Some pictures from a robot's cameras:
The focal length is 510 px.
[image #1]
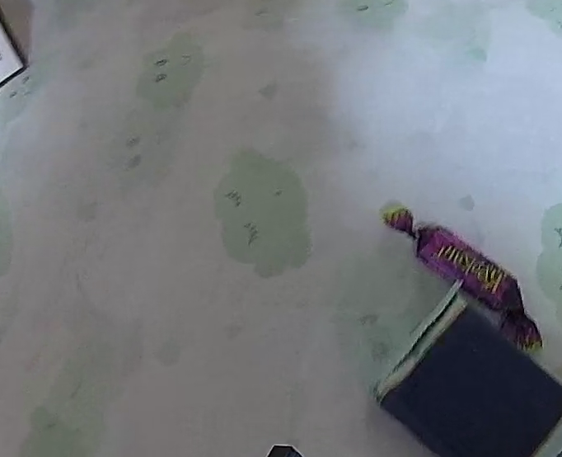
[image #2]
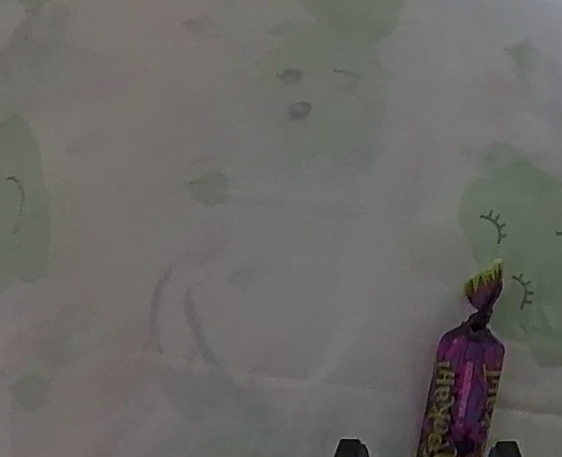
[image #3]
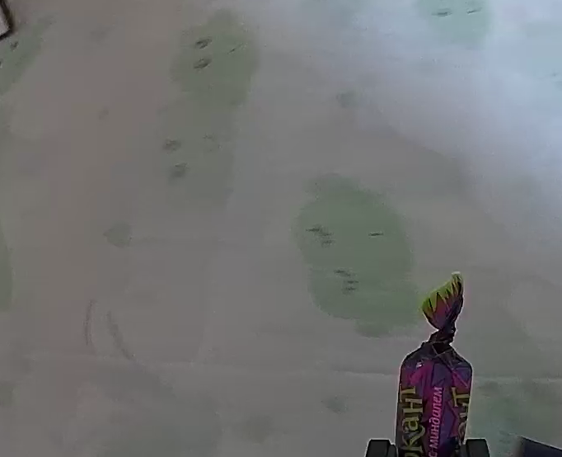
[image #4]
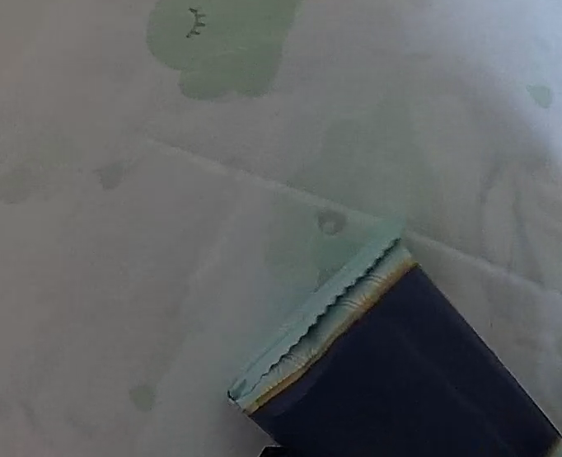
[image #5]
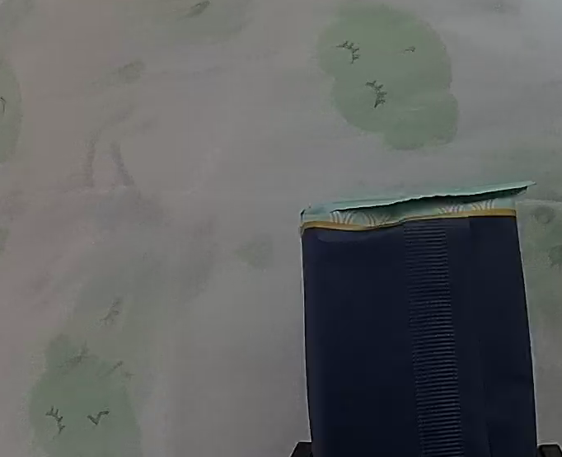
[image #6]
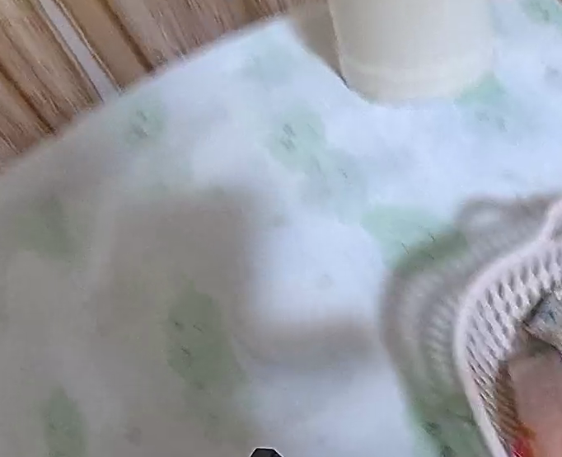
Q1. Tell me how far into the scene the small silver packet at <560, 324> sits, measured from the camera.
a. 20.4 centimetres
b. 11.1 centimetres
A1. a

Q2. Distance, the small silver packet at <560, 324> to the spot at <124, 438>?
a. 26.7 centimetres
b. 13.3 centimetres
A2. a

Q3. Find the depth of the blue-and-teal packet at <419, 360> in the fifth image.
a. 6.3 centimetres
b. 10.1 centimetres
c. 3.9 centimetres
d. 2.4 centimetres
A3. b

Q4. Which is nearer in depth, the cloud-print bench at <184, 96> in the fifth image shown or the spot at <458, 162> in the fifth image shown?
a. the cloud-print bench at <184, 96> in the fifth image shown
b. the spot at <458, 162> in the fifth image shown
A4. b

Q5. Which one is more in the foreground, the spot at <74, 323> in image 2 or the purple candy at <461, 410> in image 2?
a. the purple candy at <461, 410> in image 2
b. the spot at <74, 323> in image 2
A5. a

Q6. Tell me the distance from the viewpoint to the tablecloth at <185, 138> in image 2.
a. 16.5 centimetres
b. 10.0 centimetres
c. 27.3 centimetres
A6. a

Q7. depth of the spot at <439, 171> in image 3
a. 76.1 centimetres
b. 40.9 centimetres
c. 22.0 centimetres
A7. c

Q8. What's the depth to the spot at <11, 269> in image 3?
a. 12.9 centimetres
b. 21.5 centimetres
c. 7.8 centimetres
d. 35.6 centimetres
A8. b

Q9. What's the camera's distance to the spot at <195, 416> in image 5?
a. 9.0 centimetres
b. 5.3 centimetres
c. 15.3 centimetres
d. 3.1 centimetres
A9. c

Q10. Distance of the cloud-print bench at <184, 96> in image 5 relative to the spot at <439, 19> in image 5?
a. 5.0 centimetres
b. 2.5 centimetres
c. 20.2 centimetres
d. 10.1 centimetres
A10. d

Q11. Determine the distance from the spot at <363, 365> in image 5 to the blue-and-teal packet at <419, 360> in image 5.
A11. 1.2 centimetres

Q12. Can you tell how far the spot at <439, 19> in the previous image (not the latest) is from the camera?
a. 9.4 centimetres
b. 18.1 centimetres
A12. b

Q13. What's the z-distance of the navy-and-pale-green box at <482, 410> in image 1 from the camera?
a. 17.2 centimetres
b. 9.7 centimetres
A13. a

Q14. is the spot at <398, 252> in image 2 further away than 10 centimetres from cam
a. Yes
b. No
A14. a

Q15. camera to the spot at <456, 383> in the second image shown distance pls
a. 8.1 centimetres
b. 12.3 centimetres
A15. b

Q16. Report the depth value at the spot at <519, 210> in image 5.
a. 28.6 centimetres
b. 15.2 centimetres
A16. b

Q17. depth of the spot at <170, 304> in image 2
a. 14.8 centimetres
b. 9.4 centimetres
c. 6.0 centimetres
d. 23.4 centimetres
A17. a

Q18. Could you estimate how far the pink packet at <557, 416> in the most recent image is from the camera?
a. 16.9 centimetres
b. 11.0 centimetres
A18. a

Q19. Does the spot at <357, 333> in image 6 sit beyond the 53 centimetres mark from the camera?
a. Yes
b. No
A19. b

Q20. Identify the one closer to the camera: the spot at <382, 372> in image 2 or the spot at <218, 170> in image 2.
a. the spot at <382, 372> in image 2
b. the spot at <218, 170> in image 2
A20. a

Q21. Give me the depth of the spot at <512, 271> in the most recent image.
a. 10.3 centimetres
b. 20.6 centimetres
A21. b

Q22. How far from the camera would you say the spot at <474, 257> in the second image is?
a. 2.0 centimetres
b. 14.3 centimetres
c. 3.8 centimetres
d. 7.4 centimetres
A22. b

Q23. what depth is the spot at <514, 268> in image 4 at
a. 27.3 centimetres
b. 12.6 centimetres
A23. b

